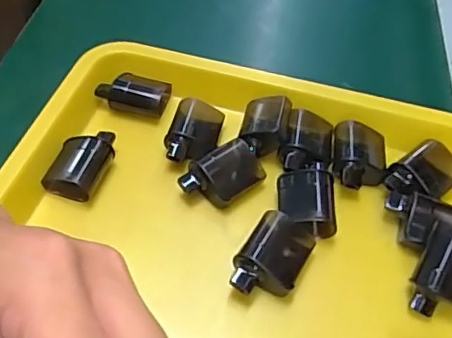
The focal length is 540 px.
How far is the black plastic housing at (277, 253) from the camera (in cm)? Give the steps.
Endpoints: (284, 213), (243, 294)
True size ~ 5.7 cm
Size in the image = sqrt((284 - 243)**2 + (294 - 213)**2) = 91 px
Distance = focal length * true size / size in the image = 540 * 5.7 / 91 = 33.8 cm
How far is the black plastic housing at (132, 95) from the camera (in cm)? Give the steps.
Endpoints: (96, 86), (166, 105)
True size ~ 5.8 cm
Size in the image = sqrt((166 - 96)**2 + (105 - 86)**2) = 73 px
Distance = focal length * true size / size in the image = 540 * 5.8 / 73 = 42.9 cm
